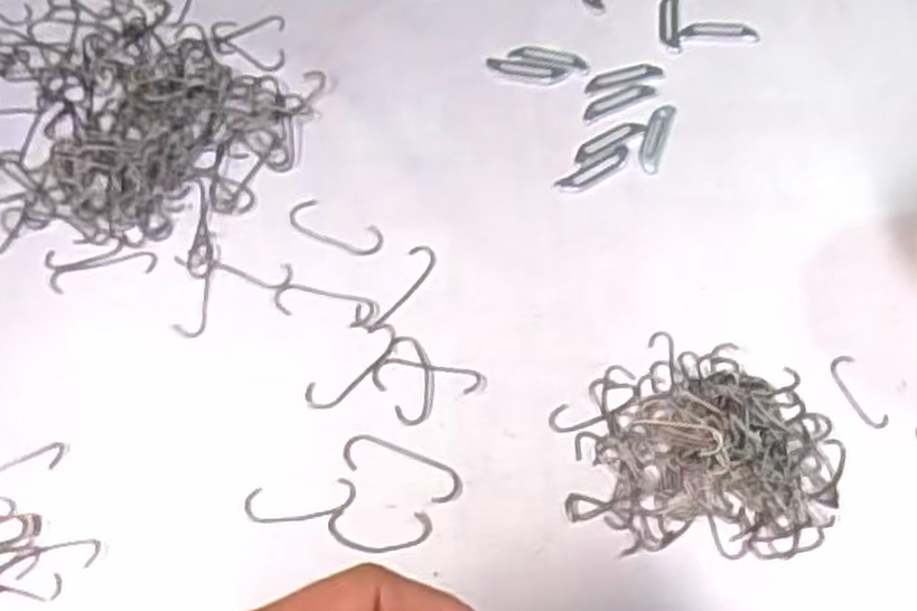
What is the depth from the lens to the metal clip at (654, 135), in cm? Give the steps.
Edges: (665, 105), (645, 172)
True size across the line of sight ≈ 3.4 cm
Apparent size = sqrt((665 - 645)^2 + (172 - 105)^2) = 70 px
Focal length ≈ 900 px
Distance from the camera = focal length * true size / apparent size = 900 * 3.4 / 70 = 43.7 cm
